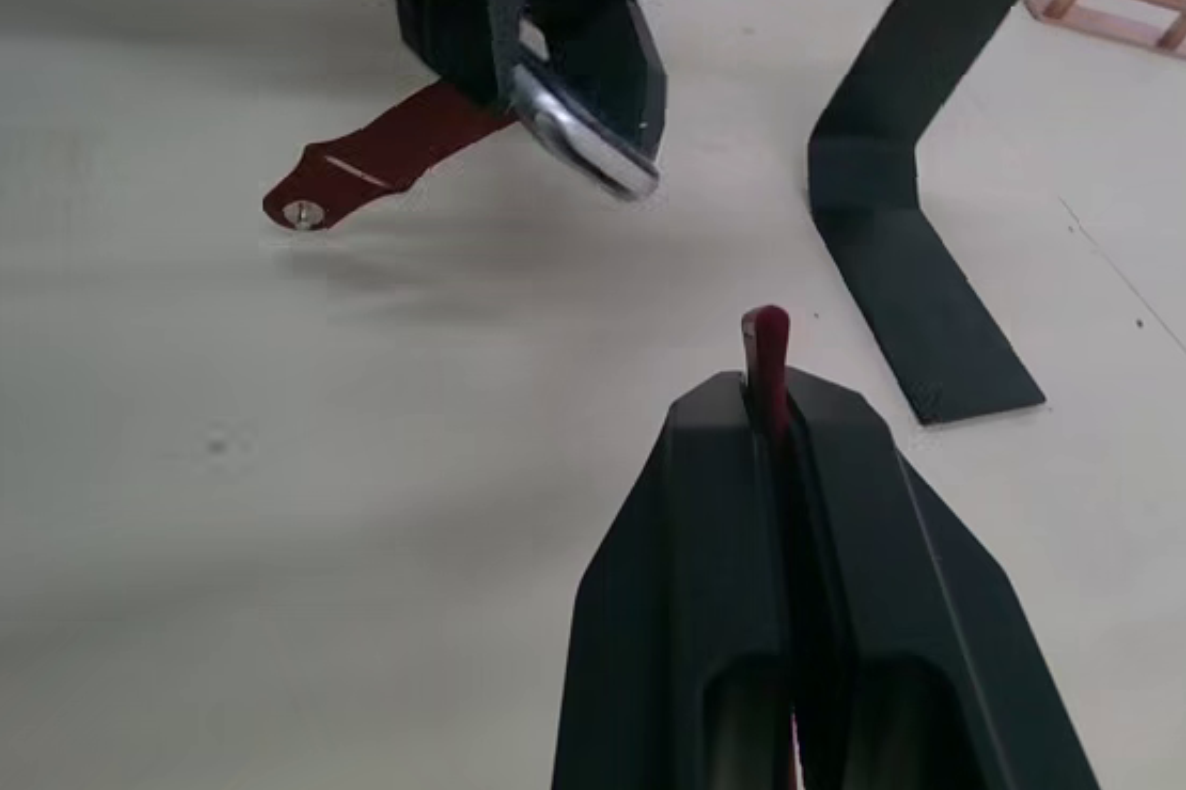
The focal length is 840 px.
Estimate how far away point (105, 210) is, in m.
0.222
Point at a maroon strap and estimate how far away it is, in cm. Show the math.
Pixel: (377, 163)
Opposite edges: (369, 125), (401, 190)
Span in the image = √((401 - 369)² + (190 - 125)²) = 72 px
Actual span ≈ 1.8 cm
Depth = focal length · actual span / span in the image = 840 · 1.8 / 72 = 21.0 cm
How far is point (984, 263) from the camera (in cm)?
34.1
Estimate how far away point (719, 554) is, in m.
0.064
